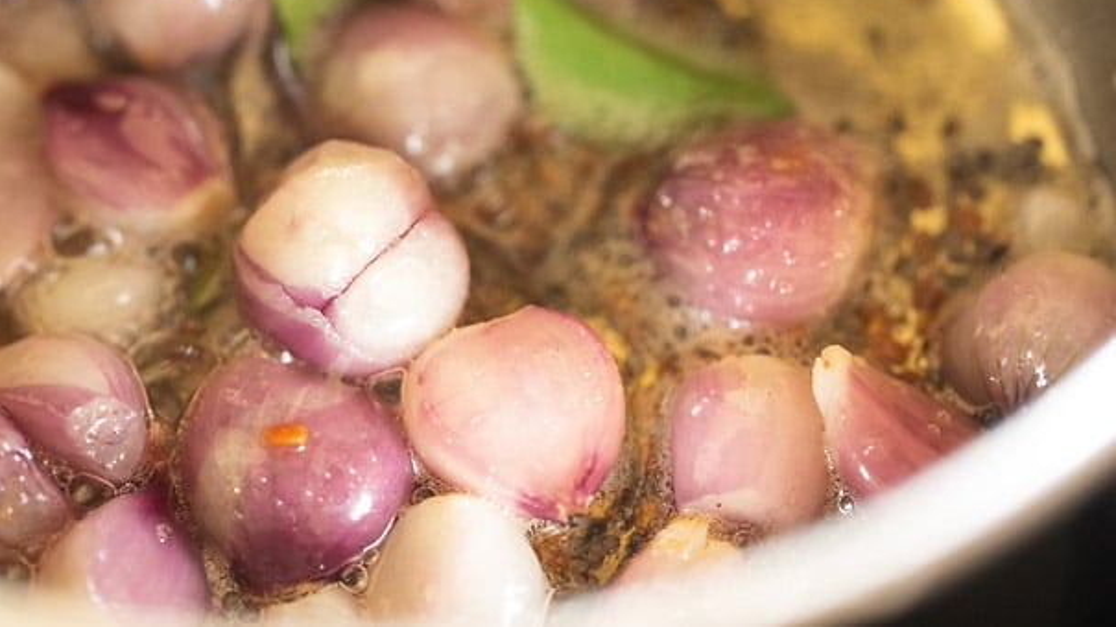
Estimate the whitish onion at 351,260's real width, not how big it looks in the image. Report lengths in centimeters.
2.3
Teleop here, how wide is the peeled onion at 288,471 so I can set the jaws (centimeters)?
2.4
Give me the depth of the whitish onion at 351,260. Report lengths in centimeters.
25.1
